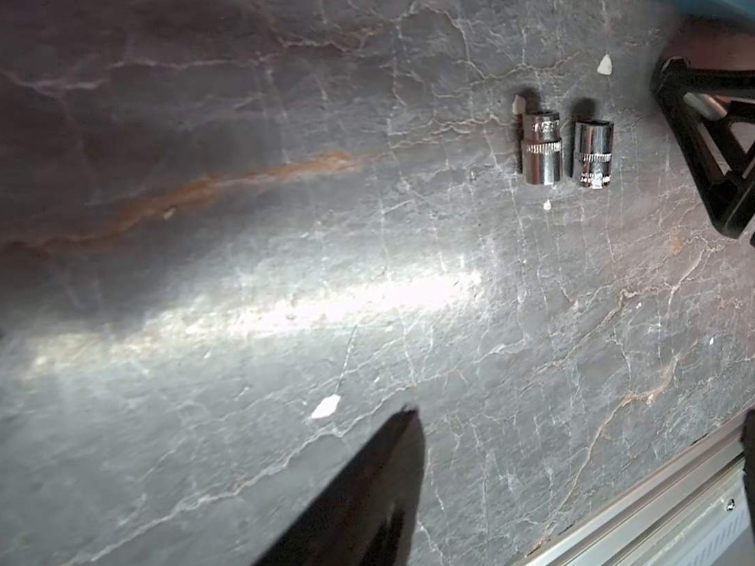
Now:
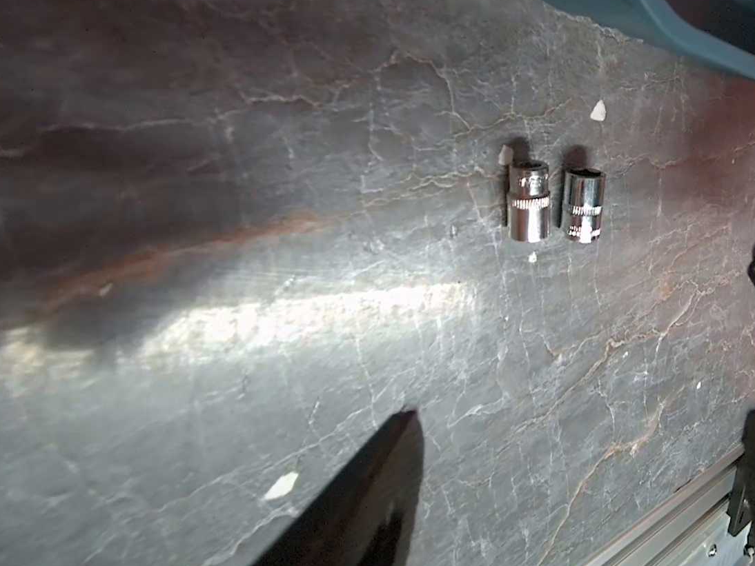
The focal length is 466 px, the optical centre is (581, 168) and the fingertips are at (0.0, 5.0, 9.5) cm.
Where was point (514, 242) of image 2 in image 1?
[530, 187]
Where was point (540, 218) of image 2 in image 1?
[554, 162]
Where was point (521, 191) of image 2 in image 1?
[534, 136]
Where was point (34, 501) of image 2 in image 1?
[117, 401]
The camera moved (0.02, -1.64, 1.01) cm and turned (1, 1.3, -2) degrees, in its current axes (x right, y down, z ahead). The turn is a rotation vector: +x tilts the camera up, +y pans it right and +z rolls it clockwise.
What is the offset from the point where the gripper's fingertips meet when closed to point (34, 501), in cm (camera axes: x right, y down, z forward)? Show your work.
Match in image 1: (117, 401)
Lens distortion: small
With the camera's turn undone = (117, 401) rotated by (-1, -1.3, 2) degrees = (83, 400)
Parallax in y = 400 - 501 = -101 px
Pixels from centre = 400 - 168 = 232 px
Depth = (focal length * move down - pixels from centre * move ahead) / parallax = (466 * (-1.64) - 232 * 1.01) / (-101) = (-764.24 - 234.32) / (-101) = -998.56 / (-101) = 9.9 cm
Right of the camera ~ -11.7 cm
Down from the camera ~ 6.7 cm
Offset = (right, down, depth) - fingertips = (-11.7, 6.7, 9.9) - (0.0, 5.0, 9.5) = (-11.7, 1.7, 0.4) cm
Between the fingers? no
